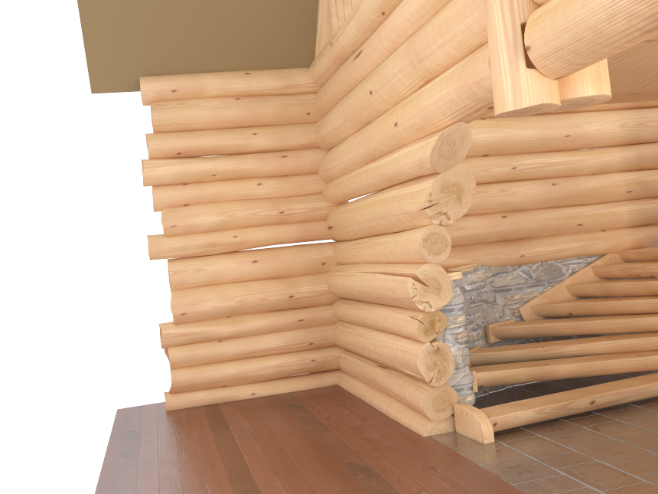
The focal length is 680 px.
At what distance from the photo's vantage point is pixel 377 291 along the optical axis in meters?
7.22

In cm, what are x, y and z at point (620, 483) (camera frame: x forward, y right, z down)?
(478, 205, 166)

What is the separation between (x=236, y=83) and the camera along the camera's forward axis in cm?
907

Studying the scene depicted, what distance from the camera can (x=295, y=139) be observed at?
925 cm

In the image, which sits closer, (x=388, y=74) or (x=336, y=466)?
(x=336, y=466)

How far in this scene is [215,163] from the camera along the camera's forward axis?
8.93 metres

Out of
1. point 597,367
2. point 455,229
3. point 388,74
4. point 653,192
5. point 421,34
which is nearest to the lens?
point 421,34

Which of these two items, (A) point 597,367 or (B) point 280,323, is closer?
(A) point 597,367

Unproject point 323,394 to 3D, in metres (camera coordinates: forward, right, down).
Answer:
(8.79, -0.08, 1.92)

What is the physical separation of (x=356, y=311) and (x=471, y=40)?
4.11m

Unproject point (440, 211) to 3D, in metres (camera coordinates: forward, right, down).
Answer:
(6.20, 1.01, -0.32)

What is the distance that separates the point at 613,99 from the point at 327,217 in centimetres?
397

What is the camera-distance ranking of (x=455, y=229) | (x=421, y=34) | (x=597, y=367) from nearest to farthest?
(x=421, y=34) → (x=597, y=367) → (x=455, y=229)

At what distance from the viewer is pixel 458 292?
259 inches

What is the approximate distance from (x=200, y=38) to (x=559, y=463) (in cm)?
657

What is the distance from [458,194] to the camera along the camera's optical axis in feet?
20.2

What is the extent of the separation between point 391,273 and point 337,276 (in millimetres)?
1899

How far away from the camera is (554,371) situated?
6.86 m

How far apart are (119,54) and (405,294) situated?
4953 mm

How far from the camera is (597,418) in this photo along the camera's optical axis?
641 centimetres

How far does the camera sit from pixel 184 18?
8.55 m

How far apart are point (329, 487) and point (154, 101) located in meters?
5.69

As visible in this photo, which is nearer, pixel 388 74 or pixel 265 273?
pixel 388 74
